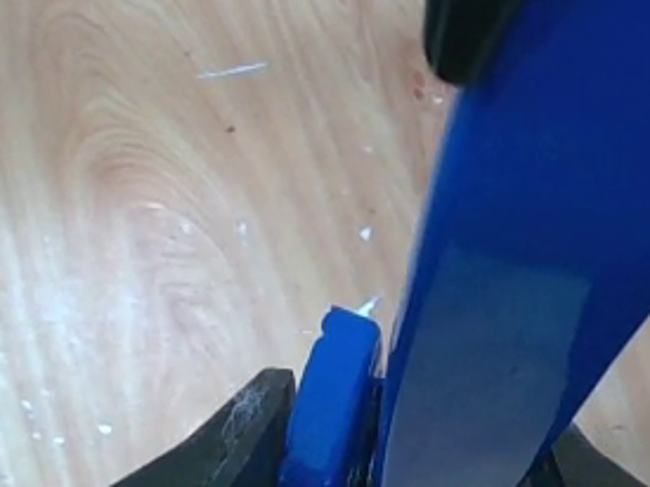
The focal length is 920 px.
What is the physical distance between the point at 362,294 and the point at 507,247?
228mm

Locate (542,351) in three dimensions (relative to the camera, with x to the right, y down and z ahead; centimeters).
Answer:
(2.0, 1.0, 8.2)

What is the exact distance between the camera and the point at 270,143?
31.1cm

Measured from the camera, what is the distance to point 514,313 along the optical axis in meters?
0.08

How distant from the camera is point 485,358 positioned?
0.281ft

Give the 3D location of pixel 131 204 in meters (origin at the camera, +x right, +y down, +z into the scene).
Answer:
(-0.062, -0.012, 0.310)

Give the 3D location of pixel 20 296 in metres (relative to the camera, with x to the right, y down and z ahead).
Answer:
(-0.097, 0.017, 0.308)

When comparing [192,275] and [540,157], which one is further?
[192,275]

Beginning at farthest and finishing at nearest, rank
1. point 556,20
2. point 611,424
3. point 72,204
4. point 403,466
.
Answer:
point 72,204 → point 611,424 → point 403,466 → point 556,20

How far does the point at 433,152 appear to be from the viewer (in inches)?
12.05

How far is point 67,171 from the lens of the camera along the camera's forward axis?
0.31 metres

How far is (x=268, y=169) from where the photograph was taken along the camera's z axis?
12.17 inches

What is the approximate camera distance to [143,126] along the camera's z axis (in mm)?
315

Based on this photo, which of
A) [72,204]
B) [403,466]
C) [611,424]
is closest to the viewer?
[403,466]

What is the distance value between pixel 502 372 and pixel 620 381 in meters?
0.22

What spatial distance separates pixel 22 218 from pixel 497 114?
10.77 inches

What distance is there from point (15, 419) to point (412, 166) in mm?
150

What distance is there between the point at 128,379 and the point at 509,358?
0.23 m

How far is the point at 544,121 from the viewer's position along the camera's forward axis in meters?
0.06

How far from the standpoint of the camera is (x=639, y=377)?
0.941ft

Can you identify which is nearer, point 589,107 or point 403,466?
point 589,107

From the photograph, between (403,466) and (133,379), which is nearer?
(403,466)

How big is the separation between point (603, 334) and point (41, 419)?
0.25 meters
